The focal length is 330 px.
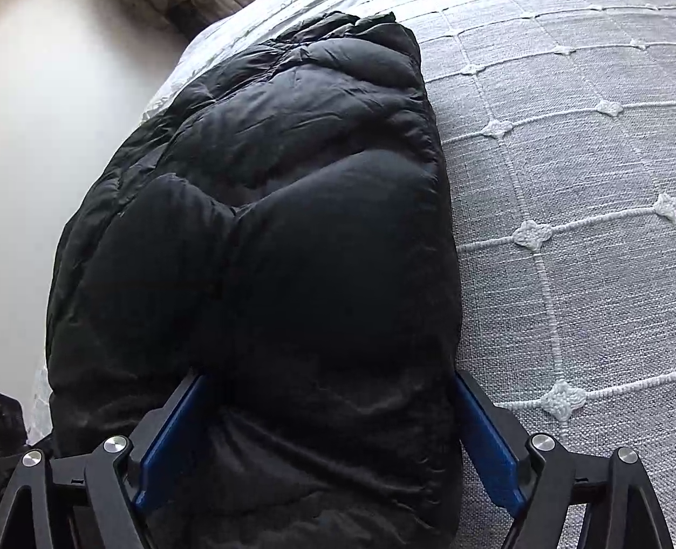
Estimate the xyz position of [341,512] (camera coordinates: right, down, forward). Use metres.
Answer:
(0.001, 0.071, 0.082)

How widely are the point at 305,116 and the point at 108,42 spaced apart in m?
2.40

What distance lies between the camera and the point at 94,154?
1.32 m

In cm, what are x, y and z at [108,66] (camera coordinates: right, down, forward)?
(-139.9, -129.9, 139.4)

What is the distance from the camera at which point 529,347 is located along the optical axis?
5.79 inches

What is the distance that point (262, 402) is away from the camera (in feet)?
0.33

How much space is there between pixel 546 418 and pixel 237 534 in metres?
0.14

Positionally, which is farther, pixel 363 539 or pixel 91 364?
pixel 91 364

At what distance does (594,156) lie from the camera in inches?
6.26

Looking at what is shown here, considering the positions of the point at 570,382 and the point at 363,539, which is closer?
the point at 363,539

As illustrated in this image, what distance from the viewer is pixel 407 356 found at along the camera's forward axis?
0.10m

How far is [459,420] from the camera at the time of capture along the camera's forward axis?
9.9 centimetres

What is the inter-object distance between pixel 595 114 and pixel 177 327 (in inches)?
11.12

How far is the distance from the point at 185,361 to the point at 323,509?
0.228 feet

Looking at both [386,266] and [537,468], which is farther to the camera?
[386,266]

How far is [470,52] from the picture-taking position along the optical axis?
0.828 ft

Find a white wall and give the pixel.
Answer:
(5, 175)

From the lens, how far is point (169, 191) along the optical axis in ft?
0.36
